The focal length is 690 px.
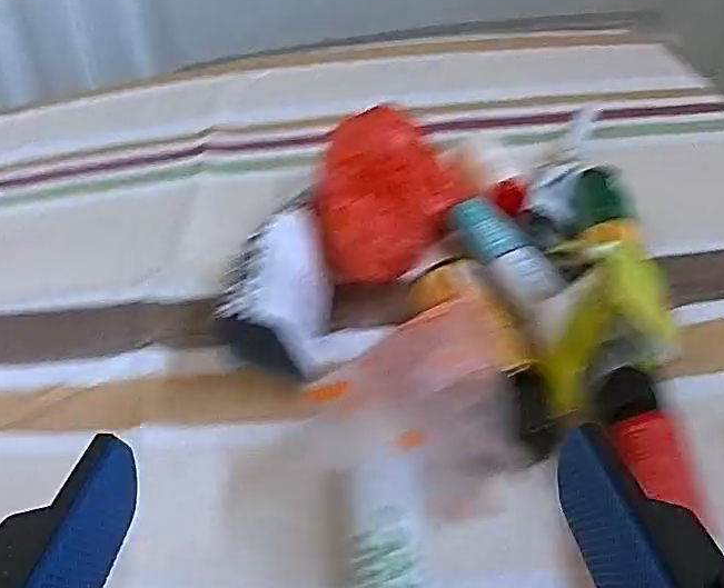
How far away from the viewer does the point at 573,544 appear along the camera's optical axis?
0.165 m

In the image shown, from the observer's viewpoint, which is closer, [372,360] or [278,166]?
[372,360]

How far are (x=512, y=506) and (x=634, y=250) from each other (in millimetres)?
88

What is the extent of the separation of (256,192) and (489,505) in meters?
0.184

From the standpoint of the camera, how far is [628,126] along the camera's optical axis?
32.2cm

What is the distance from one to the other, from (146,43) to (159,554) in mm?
640

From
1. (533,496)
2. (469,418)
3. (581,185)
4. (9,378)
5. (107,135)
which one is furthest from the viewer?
(107,135)

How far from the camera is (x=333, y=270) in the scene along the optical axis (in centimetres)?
23.3

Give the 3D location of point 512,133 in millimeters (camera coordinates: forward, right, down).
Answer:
(326, 75, -79)

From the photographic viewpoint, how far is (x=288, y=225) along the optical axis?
9.09 inches

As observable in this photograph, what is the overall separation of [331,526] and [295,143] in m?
0.215

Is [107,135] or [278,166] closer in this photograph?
[278,166]

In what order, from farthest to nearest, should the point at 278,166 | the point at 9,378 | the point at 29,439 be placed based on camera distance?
the point at 278,166
the point at 9,378
the point at 29,439

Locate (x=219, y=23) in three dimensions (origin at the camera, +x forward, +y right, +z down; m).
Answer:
(0.681, -0.152, -0.289)

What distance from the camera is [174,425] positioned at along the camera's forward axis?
0.682 feet

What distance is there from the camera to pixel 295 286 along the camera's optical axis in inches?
8.44

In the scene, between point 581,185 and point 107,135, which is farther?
point 107,135

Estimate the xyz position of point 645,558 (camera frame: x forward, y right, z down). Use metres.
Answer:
(0.081, 0.038, 0.036)

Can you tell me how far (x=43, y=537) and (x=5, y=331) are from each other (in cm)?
19.6

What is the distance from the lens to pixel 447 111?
35.1cm

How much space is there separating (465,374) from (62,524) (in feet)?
0.351

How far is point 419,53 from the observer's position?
0.416m

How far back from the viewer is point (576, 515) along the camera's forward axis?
107 mm
